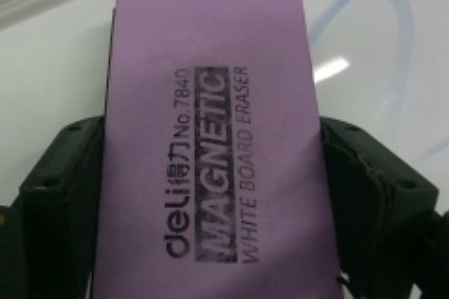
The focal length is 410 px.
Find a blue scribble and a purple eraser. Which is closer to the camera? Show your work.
Blue scribble: at (405, 21), depth ≈ 13.7 cm
Purple eraser: at (216, 286), depth ≈ 7.6 cm
Compare the depths: 7.6 < 13.7
Closer: purple eraser
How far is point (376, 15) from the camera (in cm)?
13.9
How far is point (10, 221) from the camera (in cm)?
6.5
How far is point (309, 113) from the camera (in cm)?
8.6
